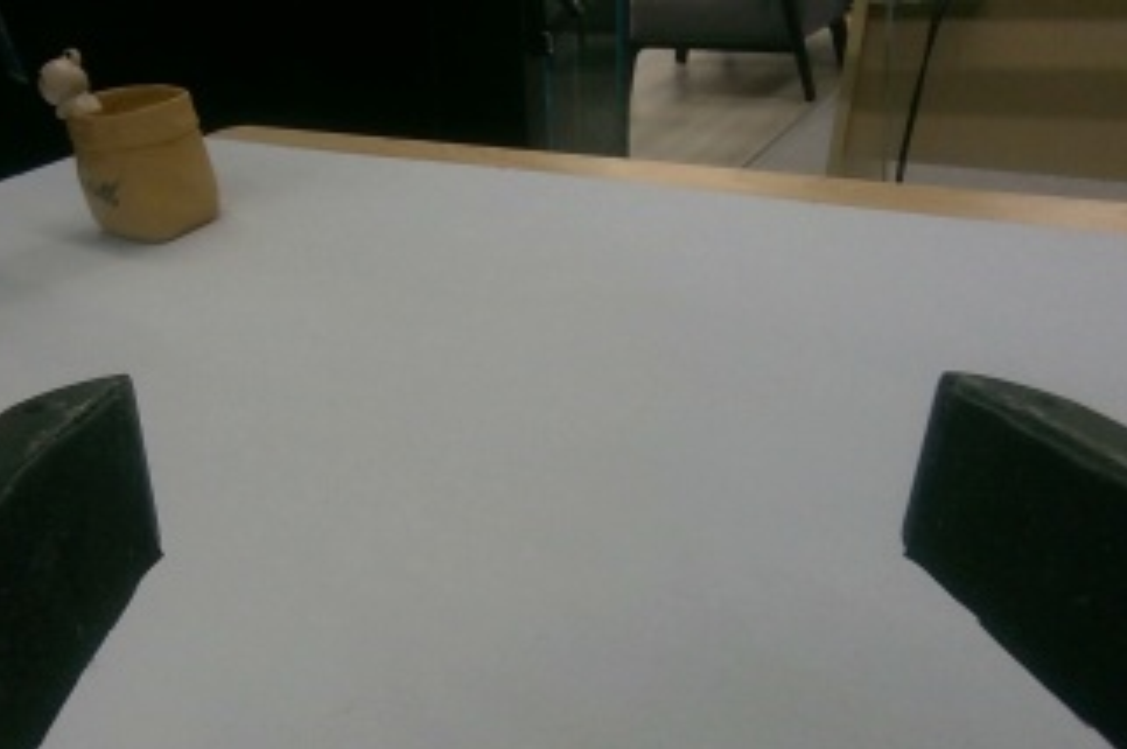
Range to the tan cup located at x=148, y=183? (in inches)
17.6

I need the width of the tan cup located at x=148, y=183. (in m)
0.078

